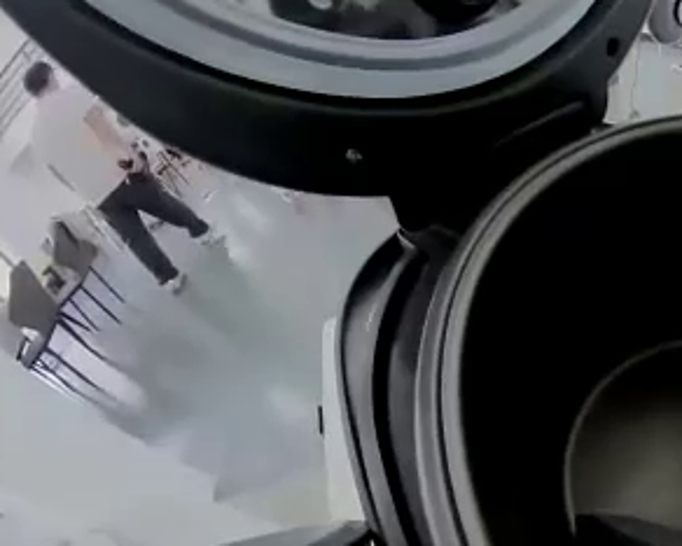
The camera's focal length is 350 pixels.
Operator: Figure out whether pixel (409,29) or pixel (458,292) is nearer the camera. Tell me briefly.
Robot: The nearer one is pixel (458,292).
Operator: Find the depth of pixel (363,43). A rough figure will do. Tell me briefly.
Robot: I'd say 11 centimetres.
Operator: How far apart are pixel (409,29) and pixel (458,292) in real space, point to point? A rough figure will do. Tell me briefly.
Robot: Just about 10 centimetres.
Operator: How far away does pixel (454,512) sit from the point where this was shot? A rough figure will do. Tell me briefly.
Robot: That's 6 centimetres.
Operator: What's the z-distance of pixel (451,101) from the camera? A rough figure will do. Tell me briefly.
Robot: Roughly 12 centimetres from the viewpoint.
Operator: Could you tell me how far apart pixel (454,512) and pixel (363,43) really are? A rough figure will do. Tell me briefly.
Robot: I'd say 14 centimetres.
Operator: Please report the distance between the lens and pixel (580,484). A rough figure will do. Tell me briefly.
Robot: Around 11 centimetres.
